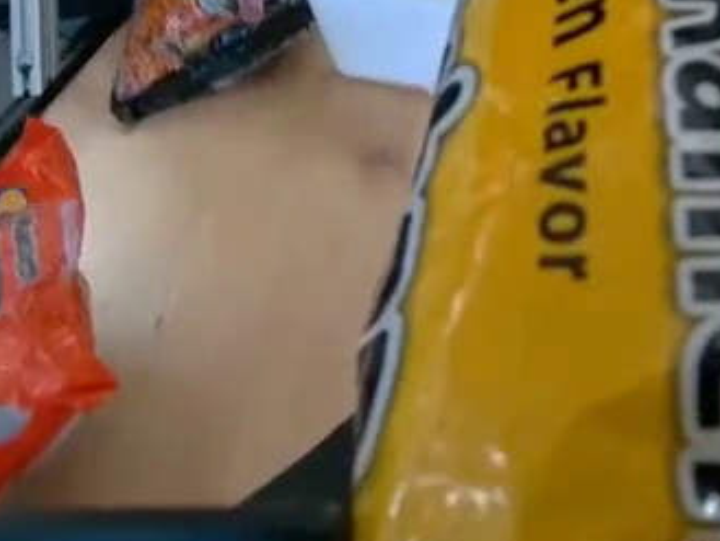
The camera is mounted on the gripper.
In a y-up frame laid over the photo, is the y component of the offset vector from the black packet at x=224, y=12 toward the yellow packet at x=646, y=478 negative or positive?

negative

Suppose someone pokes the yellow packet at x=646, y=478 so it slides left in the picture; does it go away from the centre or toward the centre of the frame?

toward the centre

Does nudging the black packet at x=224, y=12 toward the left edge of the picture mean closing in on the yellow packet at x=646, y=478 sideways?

no

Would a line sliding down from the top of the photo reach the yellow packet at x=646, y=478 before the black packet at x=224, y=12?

no

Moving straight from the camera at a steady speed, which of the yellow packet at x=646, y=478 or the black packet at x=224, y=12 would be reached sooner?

the yellow packet

